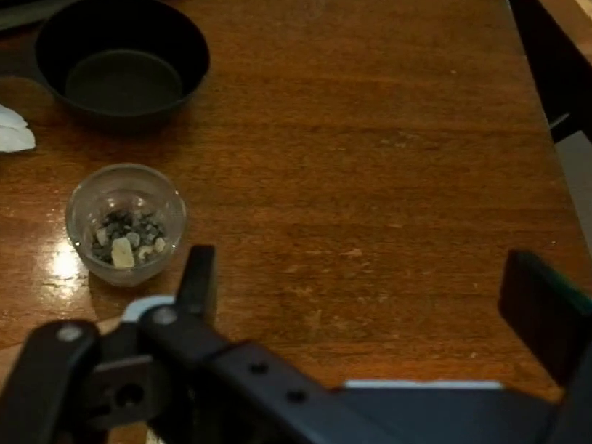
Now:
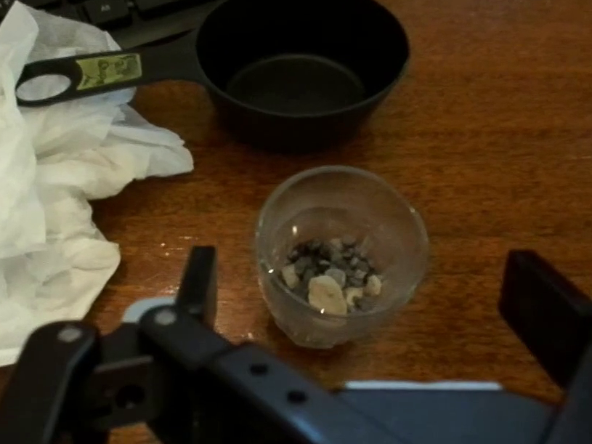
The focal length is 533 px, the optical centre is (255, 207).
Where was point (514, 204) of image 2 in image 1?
[284, 183]
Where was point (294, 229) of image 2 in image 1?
[109, 201]
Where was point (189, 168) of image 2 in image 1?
[32, 145]
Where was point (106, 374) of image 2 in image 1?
on the gripper
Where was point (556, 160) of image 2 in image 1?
[319, 150]
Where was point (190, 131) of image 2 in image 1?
[34, 113]
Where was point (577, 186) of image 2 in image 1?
[330, 170]
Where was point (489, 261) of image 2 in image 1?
[258, 225]
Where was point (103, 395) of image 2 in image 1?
on the gripper
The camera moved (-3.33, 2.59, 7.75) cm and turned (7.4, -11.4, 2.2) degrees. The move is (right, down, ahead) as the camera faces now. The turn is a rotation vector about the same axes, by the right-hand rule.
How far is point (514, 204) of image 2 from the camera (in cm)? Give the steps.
In image 1: (284, 183)
Lens distortion: small
With the camera's turn undone = (284, 183) rotated by (-7.4, 11.4, -2.2) degrees = (394, 249)
Shift in x = 394 - 514 = -120 px
Pixels from centre = 394 - 255 = 139 px
Depth = (focal length × move right - pixels from centre × move ahead) / shift = (533 × (-3.33) - 139 × 7.75) / (-120) = (-1774.89 - 1077.25) / (-120) = -2852.14 / (-120) = 23.8 cm
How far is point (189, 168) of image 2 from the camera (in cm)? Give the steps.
In image 1: (32, 145)
Lens distortion: small
With the camera's turn undone = (32, 145) rotated by (-7.4, 11.4, -2.2) degrees = (149, 222)
Shift in y = 222 - 168 = 54 px
Pixels from centre = 222 - 207 = 15 px
Depth = (focal length × move down - pixels from centre × move ahead) / shift = (533 × 2.59 - 15 × 7.75) / 54 = (1380.47 - 116.25) / 54 = 1264.22 / 54 = 23.4 cm
